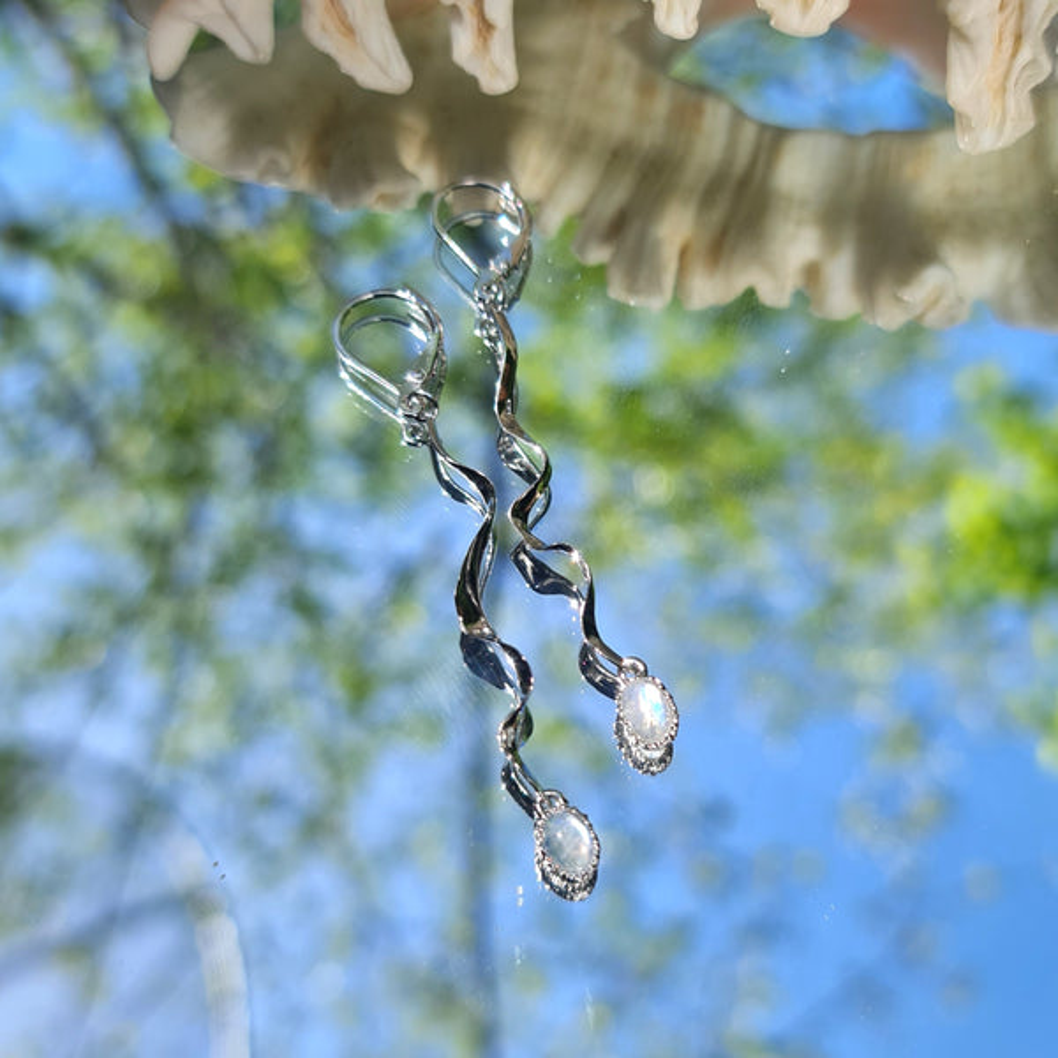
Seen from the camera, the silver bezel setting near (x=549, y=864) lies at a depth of 0.191 m.
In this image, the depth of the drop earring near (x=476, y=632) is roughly 0.205 m.
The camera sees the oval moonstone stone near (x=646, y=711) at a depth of 0.196 m.
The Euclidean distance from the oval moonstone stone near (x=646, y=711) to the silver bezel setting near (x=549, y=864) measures 0.016 m.
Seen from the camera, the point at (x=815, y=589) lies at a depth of 0.216 m.
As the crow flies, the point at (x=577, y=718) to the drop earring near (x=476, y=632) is 0.012 m.
